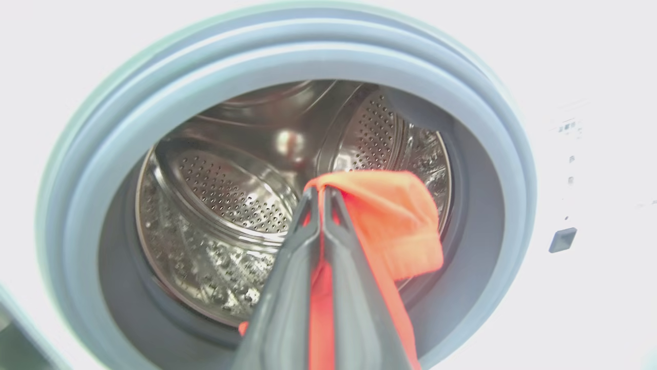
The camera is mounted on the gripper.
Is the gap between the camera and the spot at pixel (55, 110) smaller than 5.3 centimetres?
No.
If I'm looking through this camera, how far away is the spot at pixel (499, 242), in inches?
8.6 inches.
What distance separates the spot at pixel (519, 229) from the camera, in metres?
0.198 metres.
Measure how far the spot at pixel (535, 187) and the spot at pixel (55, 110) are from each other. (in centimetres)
28.5 centimetres.
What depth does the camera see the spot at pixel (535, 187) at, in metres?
0.174 metres.
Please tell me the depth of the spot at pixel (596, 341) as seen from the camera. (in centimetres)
25.2 centimetres.
